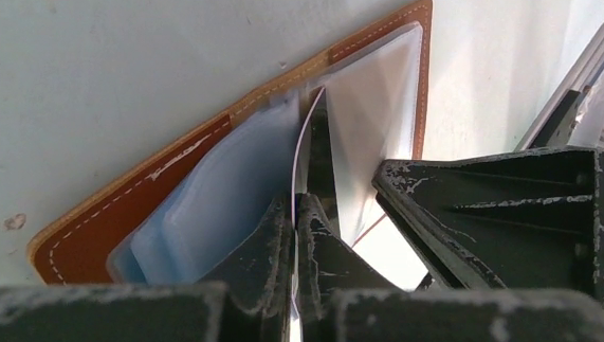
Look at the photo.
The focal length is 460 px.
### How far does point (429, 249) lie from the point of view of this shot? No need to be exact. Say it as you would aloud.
sixteen centimetres

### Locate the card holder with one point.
(124, 209)

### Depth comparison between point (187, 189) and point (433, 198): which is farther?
point (433, 198)

